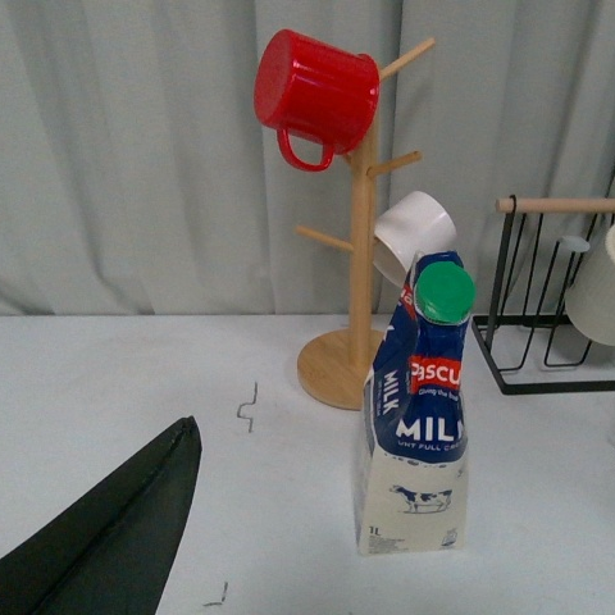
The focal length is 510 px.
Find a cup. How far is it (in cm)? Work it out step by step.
Location: (315, 89)
Edge pixels: (255, 87), (371, 123)
Size in pixels = √((371 − 255)² + (123 − 87)²) = 121 px
Actual size ≈ 8.9 cm
Depth = focal length × actual size / size in pixels = 510 × 8.9 / 121 = 37.5 cm
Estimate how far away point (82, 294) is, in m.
0.593
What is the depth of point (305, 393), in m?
0.504
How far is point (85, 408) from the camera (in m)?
0.483
